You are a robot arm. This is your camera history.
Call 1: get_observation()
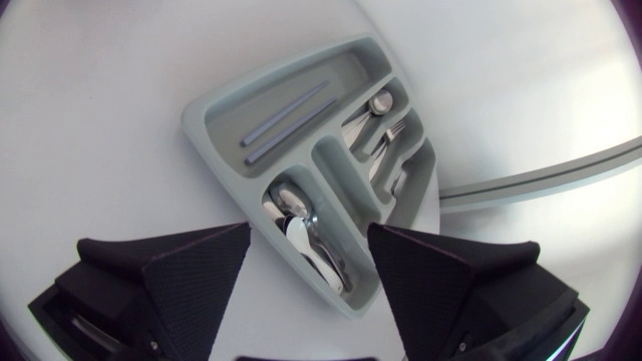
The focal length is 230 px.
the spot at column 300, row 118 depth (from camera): 27.0cm.
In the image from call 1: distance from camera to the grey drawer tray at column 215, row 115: 19.5cm.
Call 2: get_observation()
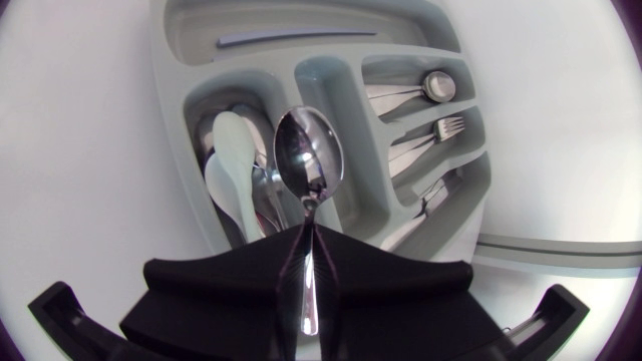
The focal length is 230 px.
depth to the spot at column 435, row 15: 23.5cm.
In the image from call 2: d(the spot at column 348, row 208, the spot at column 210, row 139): 11.0cm.
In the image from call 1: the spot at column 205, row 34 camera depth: 20.5cm.
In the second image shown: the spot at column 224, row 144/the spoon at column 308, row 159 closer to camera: The spoon at column 308, row 159.
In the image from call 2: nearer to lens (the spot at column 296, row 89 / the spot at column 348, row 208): The spot at column 296, row 89.
